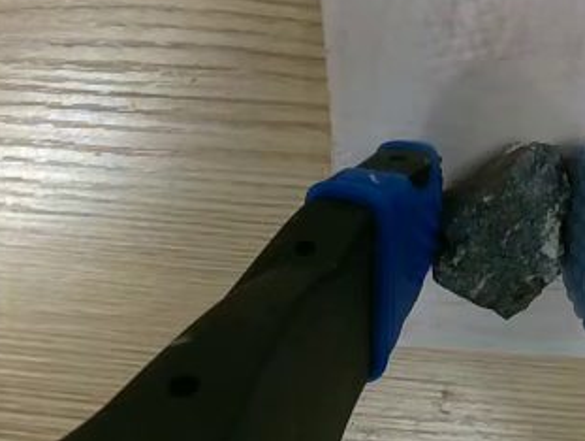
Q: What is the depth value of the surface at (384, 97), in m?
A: 0.110
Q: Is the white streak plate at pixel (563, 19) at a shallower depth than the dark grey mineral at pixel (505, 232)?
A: Yes.
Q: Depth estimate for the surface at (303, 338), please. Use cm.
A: 8.8
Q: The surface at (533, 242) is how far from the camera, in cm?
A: 12.3
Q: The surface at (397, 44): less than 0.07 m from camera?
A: No.
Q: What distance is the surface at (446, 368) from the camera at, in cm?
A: 15.1
